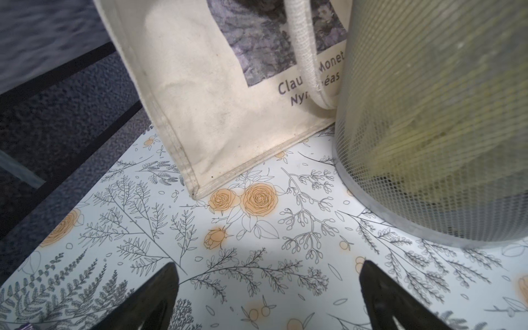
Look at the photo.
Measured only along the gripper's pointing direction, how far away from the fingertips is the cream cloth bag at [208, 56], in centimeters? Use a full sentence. Ignoring sideways offset, the cream cloth bag at [208, 56] is ahead of the fingertips along the gripper's axis by 12.1 cm.
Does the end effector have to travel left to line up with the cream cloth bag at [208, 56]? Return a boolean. true
